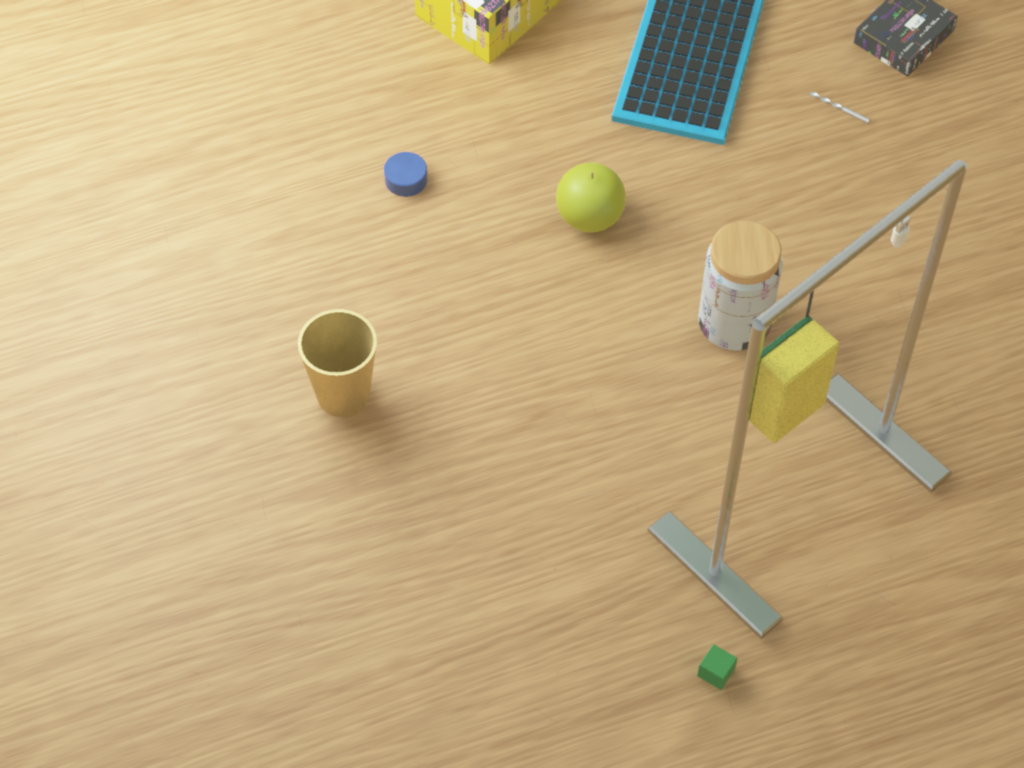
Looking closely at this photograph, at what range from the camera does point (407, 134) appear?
2481 mm

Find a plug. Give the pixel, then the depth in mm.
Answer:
(900,233), 1895 mm

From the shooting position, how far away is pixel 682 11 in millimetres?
2556

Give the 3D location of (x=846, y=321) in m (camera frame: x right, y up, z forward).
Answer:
(0.356, 0.067, 2.350)

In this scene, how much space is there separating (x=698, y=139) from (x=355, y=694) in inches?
30.06

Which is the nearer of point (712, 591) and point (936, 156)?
point (712, 591)

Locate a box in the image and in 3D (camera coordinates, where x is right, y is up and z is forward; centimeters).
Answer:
(905, 32), at (45.1, 40.2, 252.7)

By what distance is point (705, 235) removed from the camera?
7.902 feet

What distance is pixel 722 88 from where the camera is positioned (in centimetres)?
249.6

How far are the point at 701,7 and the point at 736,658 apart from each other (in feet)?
2.728

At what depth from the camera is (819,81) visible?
2524 mm

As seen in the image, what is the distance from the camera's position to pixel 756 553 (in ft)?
7.226

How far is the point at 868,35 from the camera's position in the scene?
2.525 m

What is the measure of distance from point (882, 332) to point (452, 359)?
1.500 ft

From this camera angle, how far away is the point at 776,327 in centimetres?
234.5

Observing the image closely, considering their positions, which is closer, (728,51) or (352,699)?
(352,699)

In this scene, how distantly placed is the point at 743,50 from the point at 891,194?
24.8 centimetres

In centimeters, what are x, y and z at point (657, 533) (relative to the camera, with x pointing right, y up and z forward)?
(14.5, -14.9, 220.0)

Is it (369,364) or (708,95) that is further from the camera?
(708,95)
